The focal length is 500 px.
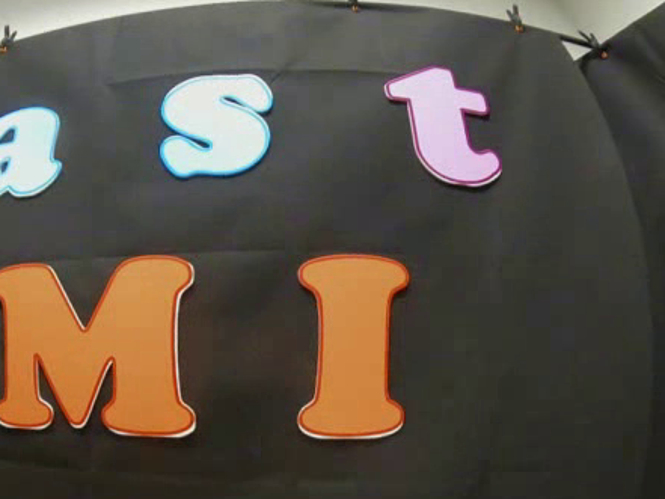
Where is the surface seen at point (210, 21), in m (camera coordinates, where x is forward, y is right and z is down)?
(0.885, -0.208, -0.559)

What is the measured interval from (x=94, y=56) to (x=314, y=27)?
1.447 ft

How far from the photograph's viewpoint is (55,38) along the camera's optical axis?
33.56 inches

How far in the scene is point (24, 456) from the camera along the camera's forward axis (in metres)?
0.603

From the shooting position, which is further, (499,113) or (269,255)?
(499,113)

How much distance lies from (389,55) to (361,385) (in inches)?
27.93

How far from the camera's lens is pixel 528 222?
0.806 metres

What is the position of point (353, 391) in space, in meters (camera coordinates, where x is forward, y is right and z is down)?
(0.694, 0.036, 0.238)

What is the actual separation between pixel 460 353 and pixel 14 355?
734 mm

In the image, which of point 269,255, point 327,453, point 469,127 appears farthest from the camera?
point 469,127

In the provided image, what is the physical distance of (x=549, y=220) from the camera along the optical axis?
81.1 cm

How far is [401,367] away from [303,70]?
2.043 ft

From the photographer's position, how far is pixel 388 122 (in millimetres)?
837

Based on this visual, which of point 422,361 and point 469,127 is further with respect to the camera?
point 469,127

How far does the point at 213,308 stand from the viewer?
0.707 m

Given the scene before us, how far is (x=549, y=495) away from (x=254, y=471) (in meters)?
0.518

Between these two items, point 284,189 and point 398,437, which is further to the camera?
point 284,189

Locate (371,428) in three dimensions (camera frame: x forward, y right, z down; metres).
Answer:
(0.680, 0.068, 0.301)

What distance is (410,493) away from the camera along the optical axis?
65.4 cm

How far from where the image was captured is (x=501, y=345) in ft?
2.419

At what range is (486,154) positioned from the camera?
839mm

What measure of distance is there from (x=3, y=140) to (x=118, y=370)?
22.58 inches

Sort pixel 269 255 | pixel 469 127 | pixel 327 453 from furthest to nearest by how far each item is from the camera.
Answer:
1. pixel 469 127
2. pixel 269 255
3. pixel 327 453
